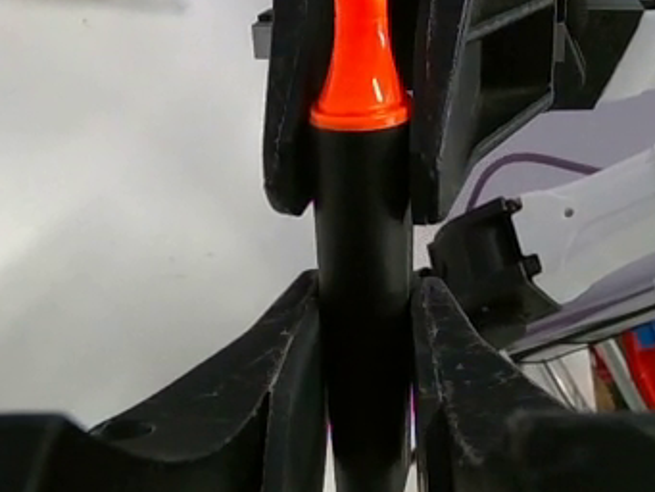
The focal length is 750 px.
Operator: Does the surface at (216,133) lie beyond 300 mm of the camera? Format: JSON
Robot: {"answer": true}
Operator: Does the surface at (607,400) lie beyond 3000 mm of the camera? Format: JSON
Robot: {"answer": false}
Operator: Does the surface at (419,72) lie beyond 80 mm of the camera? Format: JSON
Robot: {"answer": true}
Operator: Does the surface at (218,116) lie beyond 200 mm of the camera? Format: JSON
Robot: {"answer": true}
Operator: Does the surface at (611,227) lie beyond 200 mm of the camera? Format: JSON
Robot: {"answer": true}
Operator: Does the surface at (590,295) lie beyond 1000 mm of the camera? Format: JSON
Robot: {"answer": false}
